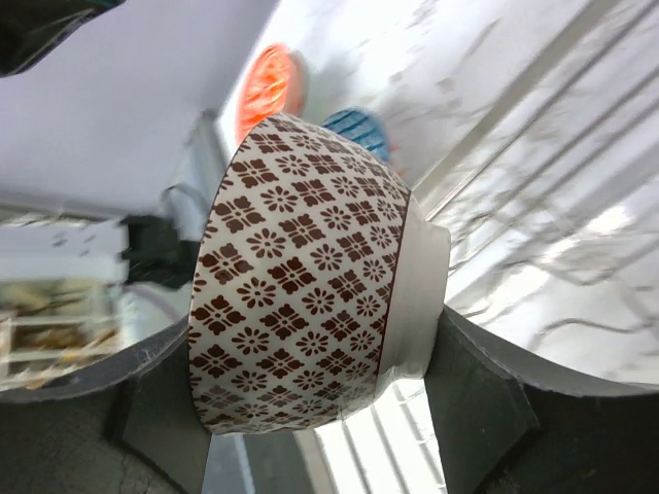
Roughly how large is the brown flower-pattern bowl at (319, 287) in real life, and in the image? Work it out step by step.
Physical size ≈ 8.6 cm
Edges: (298, 428), (341, 138)
Size in pixels = √((341 − 298)² + (428 − 138)²) = 293 px
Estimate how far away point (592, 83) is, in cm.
25.4
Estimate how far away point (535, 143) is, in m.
0.277
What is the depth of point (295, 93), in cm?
38.8
